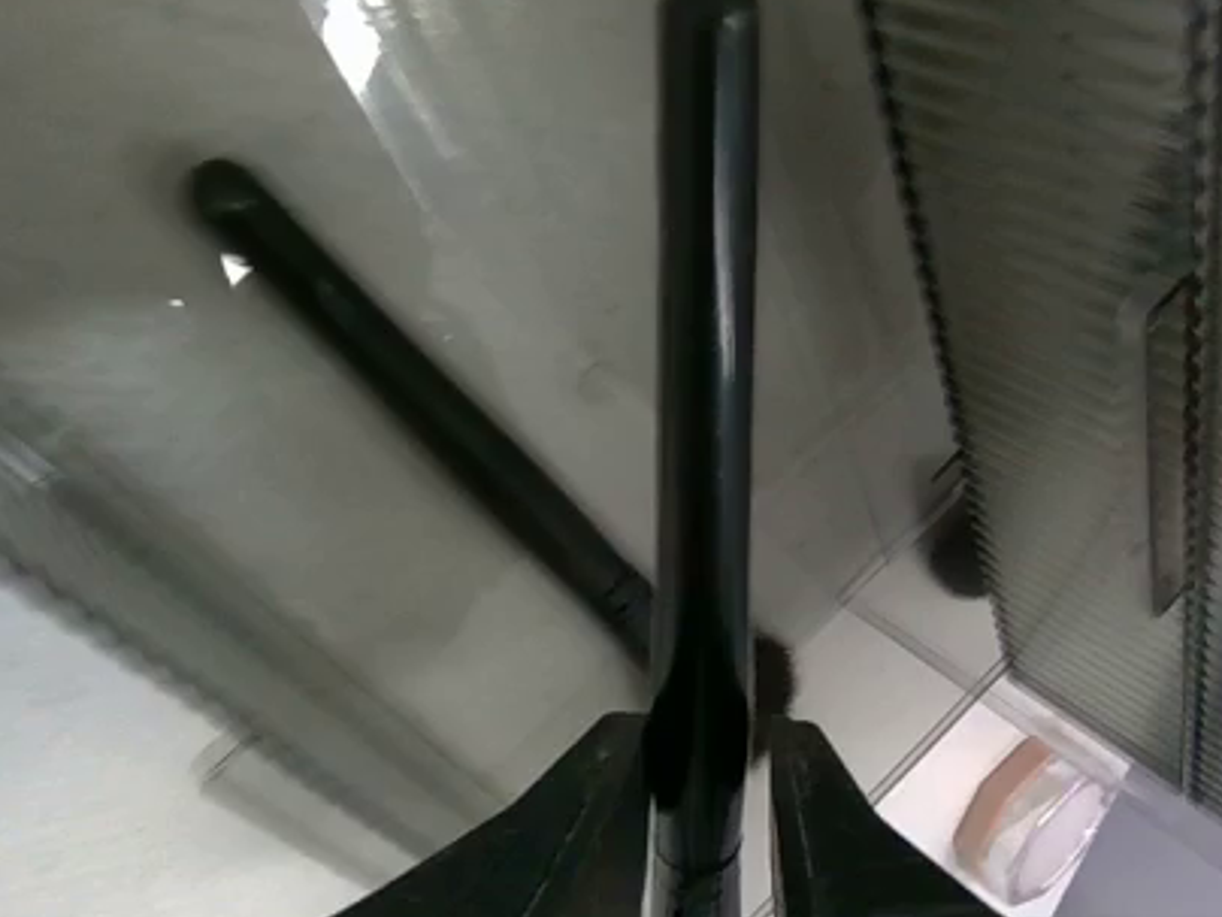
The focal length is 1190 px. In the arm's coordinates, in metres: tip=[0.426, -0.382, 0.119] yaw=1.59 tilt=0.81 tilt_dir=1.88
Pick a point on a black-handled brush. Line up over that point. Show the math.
Black-handled brush: pixel (703, 316)
Where the gripper would land: (334, 454)
Gap right in the image ≈ 0.000 m
Gap up in the image ≈ 0.056 m
Image right, in the arm's axes = (cos(yaw), sin(yaw)) = (cos(1.59), sin(1.59)) = (-0.019, 1.000)
Image up, in the arm's axes = (-sin(yaw), cos(yaw)) = (-1.000, -0.019)
Move = gap right · image right + gap up · image up = 0.000 · (-0.019, 1.000) + 0.056 · (-1.000, -0.019) = (-0.056, -0.001) m
Target = tip + move = (0.426, -0.382) + (-0.056, -0.001) = (0.370, -0.383) m
Distance to move = √((-0.056)² + (-0.001)²) = 0.056 m
Lined up before moving (within 0.02 m)? 0.056 ≥ 0.02, so no
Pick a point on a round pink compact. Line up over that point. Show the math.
Round pink compact: pixel (1029, 815)
Where the gripper would land: (334, 454)
Gap right in the image ≈ 0.219 m
Gap up in the image ≈ -0.245 m
Image right, in the arm's axes = (cos(yaw), sin(yaw)) = (cos(1.59), sin(1.59)) = (-0.019, 1.000)
Image up, in the arm's axes = (-sin(yaw), cos(yaw)) = (-1.000, -0.019)
Move = gap right · image right + gap up · image up = 0.219 · (-0.019, 1.000) + (-0.245) · (-1.000, -0.019) = (0.241, 0.224) m
Target = tip + move = (0.426, -0.382) + (0.241, 0.224) = (0.667, -0.158) m
Distance to move = √(0.241² + 0.224²) = 0.329 m
Lined up before moving (within 0.02 m)? 0.329 ≥ 0.02, so no
